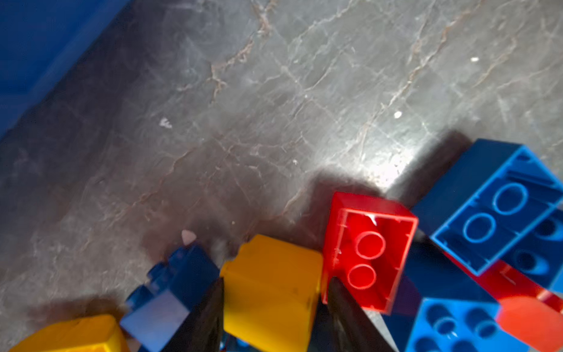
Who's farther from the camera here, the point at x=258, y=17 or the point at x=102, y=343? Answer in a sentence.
The point at x=102, y=343 lies farther out.
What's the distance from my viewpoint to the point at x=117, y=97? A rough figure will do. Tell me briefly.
10 centimetres.
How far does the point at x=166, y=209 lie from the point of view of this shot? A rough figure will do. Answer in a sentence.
It's about 11 centimetres away.
